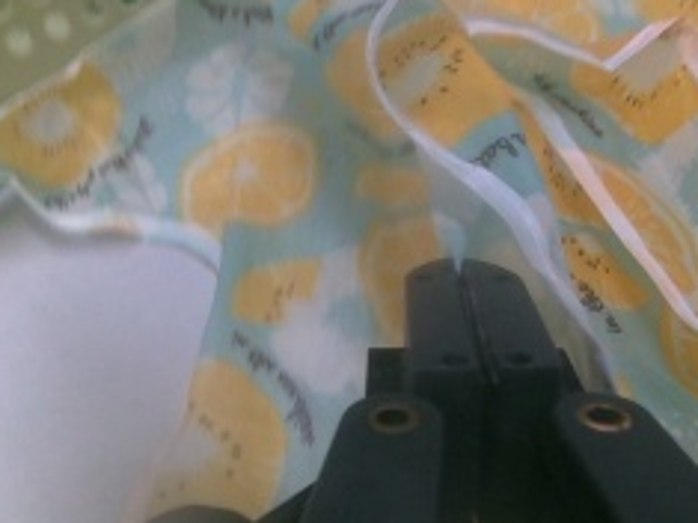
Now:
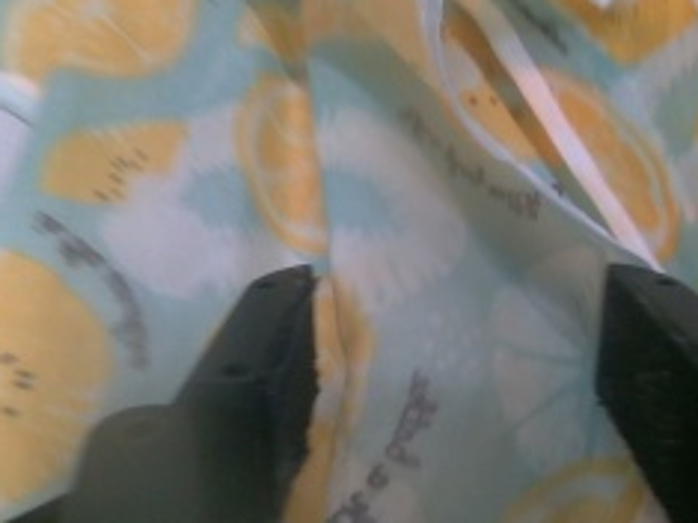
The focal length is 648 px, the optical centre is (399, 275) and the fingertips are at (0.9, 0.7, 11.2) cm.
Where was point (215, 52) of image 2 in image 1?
[336, 203]
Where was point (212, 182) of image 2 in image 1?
[345, 306]
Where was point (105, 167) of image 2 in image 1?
[271, 296]
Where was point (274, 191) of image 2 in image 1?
[390, 311]
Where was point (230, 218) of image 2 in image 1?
[361, 333]
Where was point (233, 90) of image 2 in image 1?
[353, 234]
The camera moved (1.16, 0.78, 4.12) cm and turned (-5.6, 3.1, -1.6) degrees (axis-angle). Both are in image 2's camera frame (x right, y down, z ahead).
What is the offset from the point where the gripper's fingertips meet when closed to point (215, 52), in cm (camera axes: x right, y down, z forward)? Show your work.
In image 1: (336, 203)
Lens distortion: small
With the camera's turn undone = (336, 203) rotated by (5.6, -3.1, 1.6) degrees = (302, 135)
Disparity in x = 302 - 215 = 87 px
Pixels from centre = 302 - 399 = -97 px
Depth = (focal length * move right - pixels from centre * move ahead) / disparity = (648 * 1.16 - (-97) * 4.12) / 87 = (751.68 - (-399.64)) / 87 = 1151.32 / 87 = 13.2 cm
Right of the camera = (x - centre x) * depth / focal length = (215 - 399) * 13.2 / 648 = -3.7 cm
Down from the camera = (y - centre y) * depth / focal length = (52 - 275) * 13.2 / 648 = -4.5 cm
Offset = (right, down, depth) - fingertips = (-3.7, -4.5, 13.2) - (0.9, 0.7, 11.2) = (-4.6, -5.2, 2.0) cm
If I closed now, would that point be between the fingertips? no
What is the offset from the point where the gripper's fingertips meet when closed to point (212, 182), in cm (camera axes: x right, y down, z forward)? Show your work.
In image 1: (345, 306)
Lens distortion: small
With the camera's turn undone = (345, 306) rotated by (5.6, -3.1, 1.6) degrees = (309, 241)
Disparity in x = 309 - 212 = 97 px
Pixels from centre = 309 - 399 = -90 px
Depth = (focal length * move right - pixels from centre * move ahead) / disparity = (648 * 1.16 - (-90) * 4.12) / 97 = (751.68 - (-370.8)) / 97 = 1122.48 / 97 = 11.6 cm
Right of the camera = (x - centre x) * depth / focal length = (212 - 399) * 11.6 / 648 = -3.3 cm
Down from the camera = (y - centre y) * depth / focal length = (182 - 275) * 11.6 / 648 = -1.7 cm
Offset = (right, down, depth) - fingertips = (-3.3, -1.7, 11.6) - (0.9, 0.7, 11.2) = (-4.2, -2.4, 0.4) cm
If I closed now, would that point be between the fingertips? no
